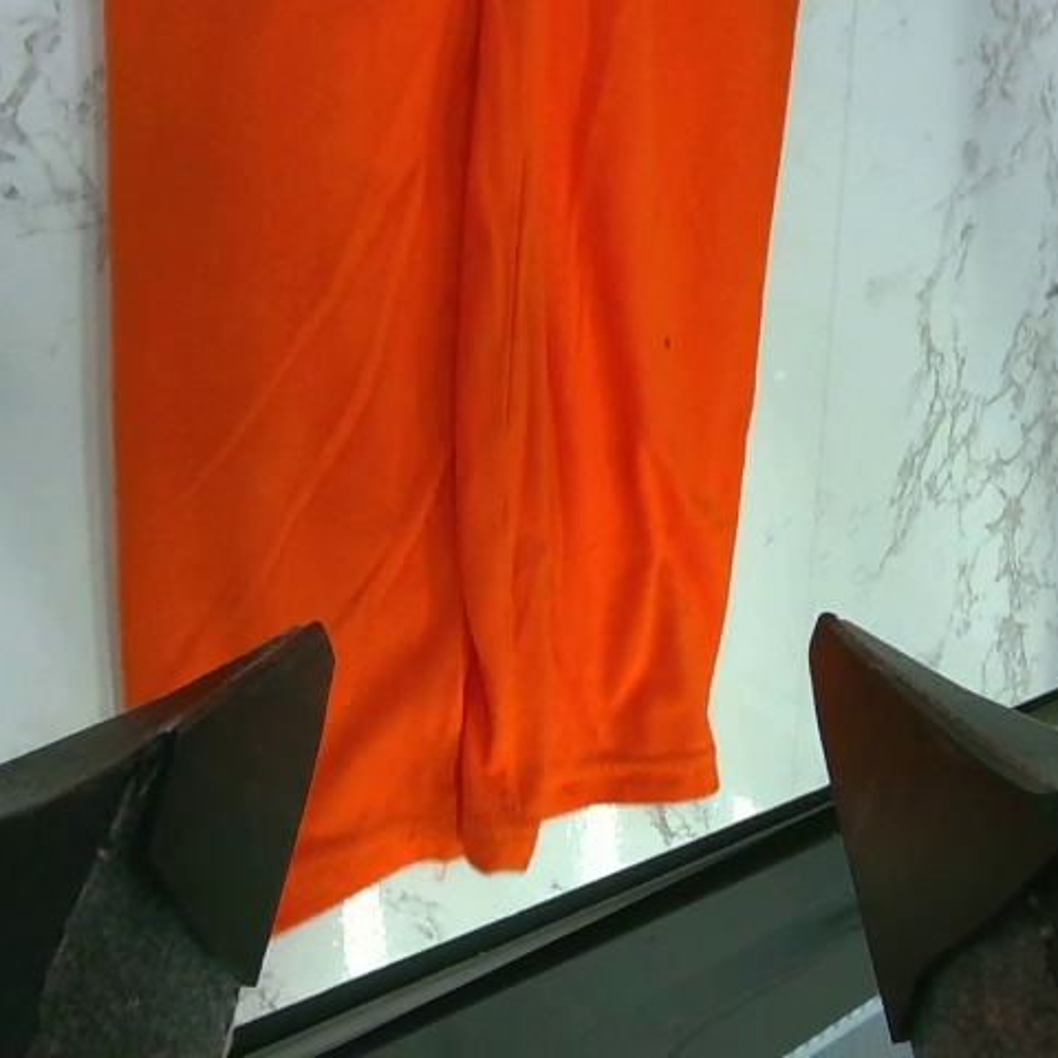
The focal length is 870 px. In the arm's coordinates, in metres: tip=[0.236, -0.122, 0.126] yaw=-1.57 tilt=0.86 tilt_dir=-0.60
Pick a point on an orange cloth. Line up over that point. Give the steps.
Orange cloth: pixel (441, 243)
Spot straight below the gripper: (349, 531)
Gap right in the image ≈ 0.030 m
Gap up in the image ≈ 0.078 m
Image right, in the arm's axes = (cos(yaw), sin(yaw)) = (cos(-1.57), sin(-1.57)) = (0.001, -1.000)
Image up, in the arm's axes = (-sin(yaw), cos(yaw)) = (1.000, 0.001)
Move = gap right · image right + gap up · image up = 0.030 · (0.001, -1.000) + 0.078 · (1.000, 0.001) = (0.078, -0.030) m
New position = tip + move = (0.236, -0.122) + (0.078, -0.030) = (0.314, -0.152) m
Distance to move = √(0.078² + (-0.030)²) = 0.084 m
Lined up before the move (within 0.02 m)? 0.084 ≥ 0.02, so no
